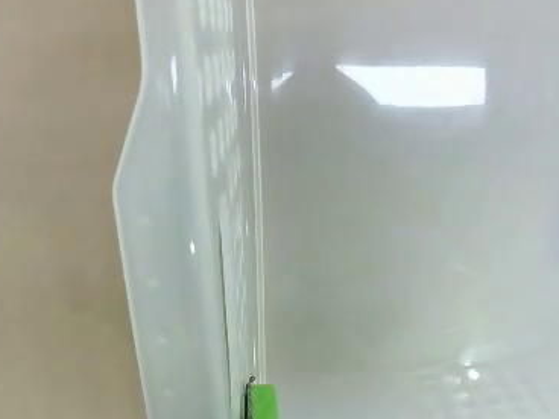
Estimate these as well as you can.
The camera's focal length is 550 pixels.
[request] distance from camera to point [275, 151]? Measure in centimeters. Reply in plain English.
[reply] Point [275, 151] appears at a camera distance of 16.9 centimeters.
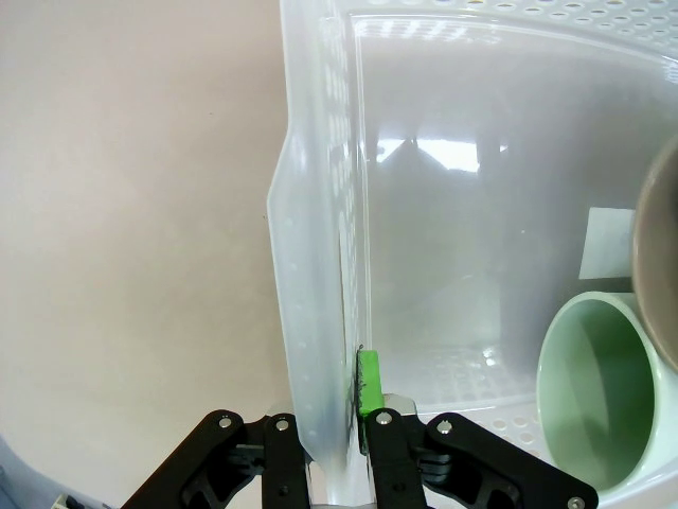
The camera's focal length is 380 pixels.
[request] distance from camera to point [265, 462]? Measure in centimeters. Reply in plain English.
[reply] Point [265, 462] appears at a camera distance of 8.8 centimeters.
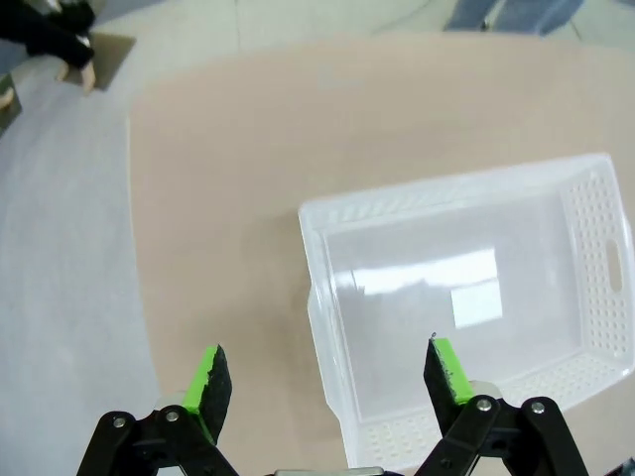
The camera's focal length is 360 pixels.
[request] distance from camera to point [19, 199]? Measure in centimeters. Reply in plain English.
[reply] Point [19, 199] appears at a camera distance of 122.7 centimeters.
